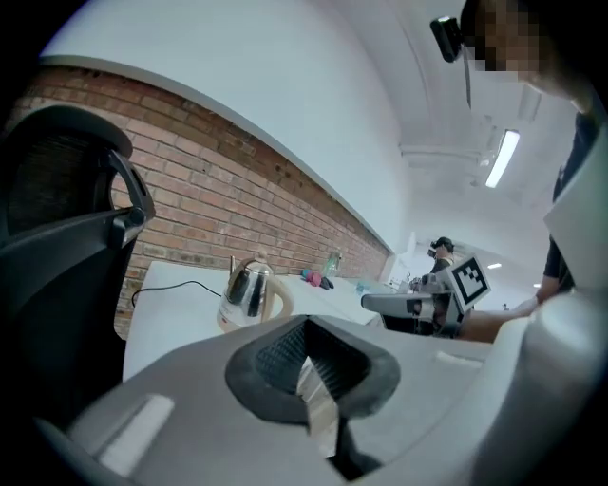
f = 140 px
More than 1 m between the camera and pixel column 421, row 192? Answer yes or no. Yes.
Give the depth of pixel column 274, row 239 relative to the camera. Round it. Tell me briefly. Close to 0.9 m.
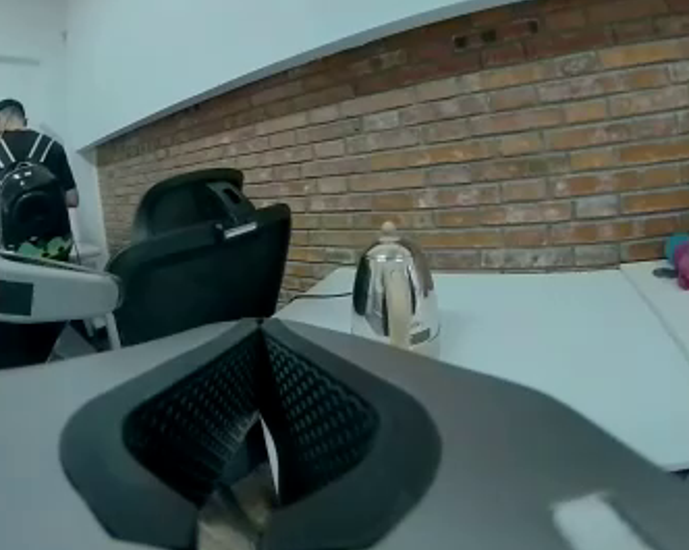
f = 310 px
More than 0.6 m between the camera and pixel column 5, row 104? Answer yes or no. Yes.
Give the depth of pixel column 376, row 40 relative to the camera. Round it. Tell me briefly. Close to 0.8 m.
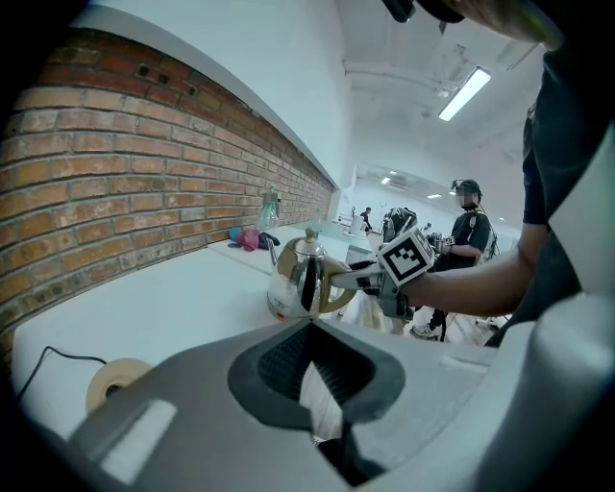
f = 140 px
More than 0.085 m between the camera and pixel column 413, row 251? Answer yes or no. Yes.
Give the depth of pixel column 380, row 172 relative to the camera. Round it. Tell me briefly. Close to 4.6 m.
